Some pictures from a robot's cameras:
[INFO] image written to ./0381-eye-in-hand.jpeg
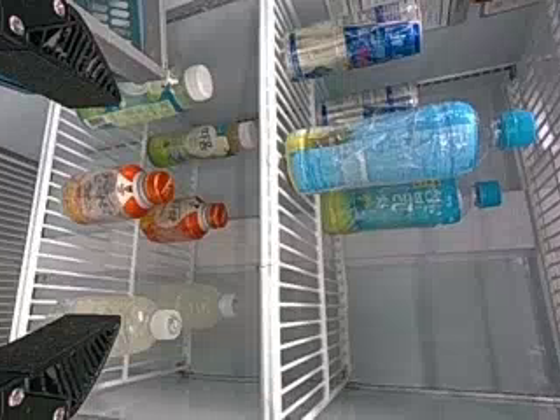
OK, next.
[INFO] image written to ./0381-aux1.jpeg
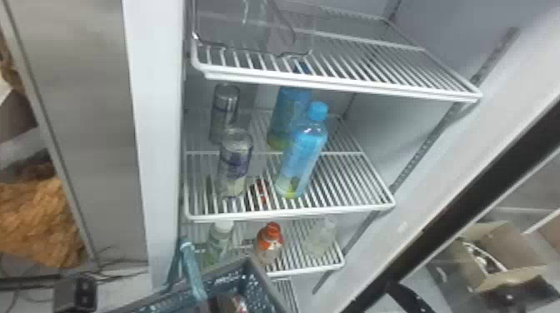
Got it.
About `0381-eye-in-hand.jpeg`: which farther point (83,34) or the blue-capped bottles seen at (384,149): The blue-capped bottles seen at (384,149).
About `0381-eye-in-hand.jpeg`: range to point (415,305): 59.6 centimeters.
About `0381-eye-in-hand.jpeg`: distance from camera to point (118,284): 56.6 centimeters.
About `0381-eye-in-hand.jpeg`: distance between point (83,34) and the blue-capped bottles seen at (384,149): 25.6 centimeters.
